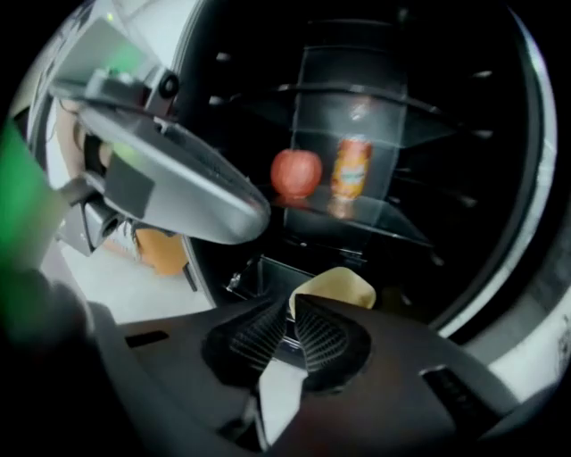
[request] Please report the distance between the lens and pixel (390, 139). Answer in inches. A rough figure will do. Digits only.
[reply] 9
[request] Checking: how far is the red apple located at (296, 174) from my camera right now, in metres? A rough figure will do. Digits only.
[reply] 0.17
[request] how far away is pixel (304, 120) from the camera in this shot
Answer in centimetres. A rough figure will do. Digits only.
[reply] 28
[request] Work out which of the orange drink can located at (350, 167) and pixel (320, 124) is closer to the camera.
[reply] orange drink can located at (350, 167)
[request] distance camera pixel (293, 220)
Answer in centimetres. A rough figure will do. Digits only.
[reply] 42
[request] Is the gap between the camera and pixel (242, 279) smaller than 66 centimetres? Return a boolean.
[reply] True
